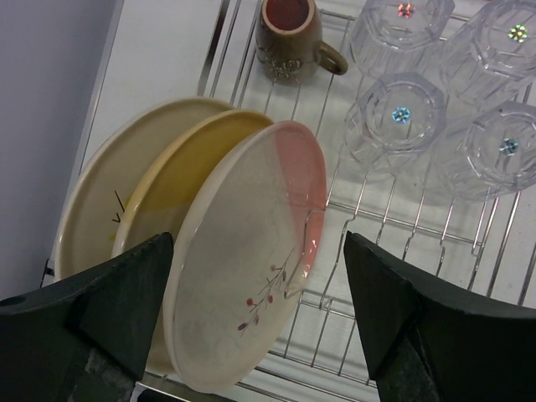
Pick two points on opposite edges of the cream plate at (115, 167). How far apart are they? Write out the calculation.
Real span ≈ 12.8 cm
Edge pixels: (54, 264), (189, 98)
Span in pixels = sqrt((189 - 54)^2 + (264 - 98)^2) = 214 px
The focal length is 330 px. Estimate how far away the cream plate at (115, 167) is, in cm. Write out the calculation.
Depth = focal length * real span / span in pixels = 330 * 12.8 / 214 = 19.7 cm
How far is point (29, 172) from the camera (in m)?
0.37
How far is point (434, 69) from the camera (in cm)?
26.3
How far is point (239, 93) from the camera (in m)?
0.37
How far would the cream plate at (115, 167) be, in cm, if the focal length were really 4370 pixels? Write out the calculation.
Depth = focal length * real span / span in pixels = 4370 * 12.8 / 214 = 261.4 cm
